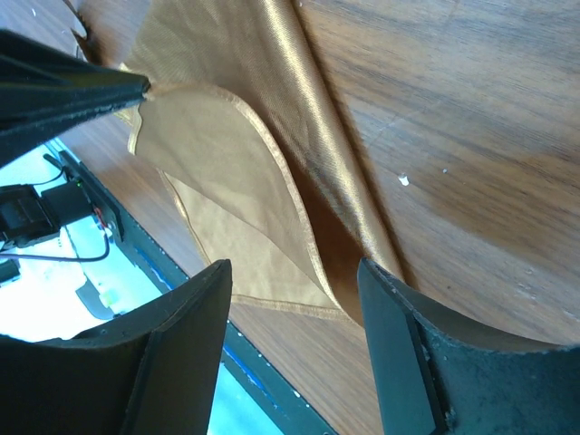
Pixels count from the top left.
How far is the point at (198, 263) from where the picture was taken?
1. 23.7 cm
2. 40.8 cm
2.

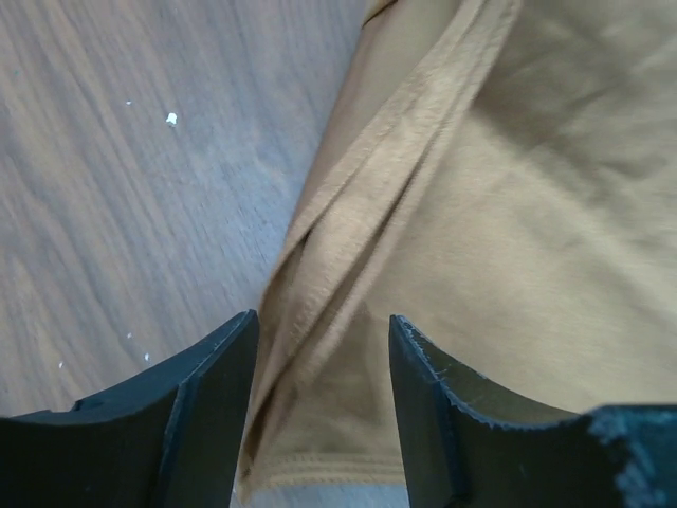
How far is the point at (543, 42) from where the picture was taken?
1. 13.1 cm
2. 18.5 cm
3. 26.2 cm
2.

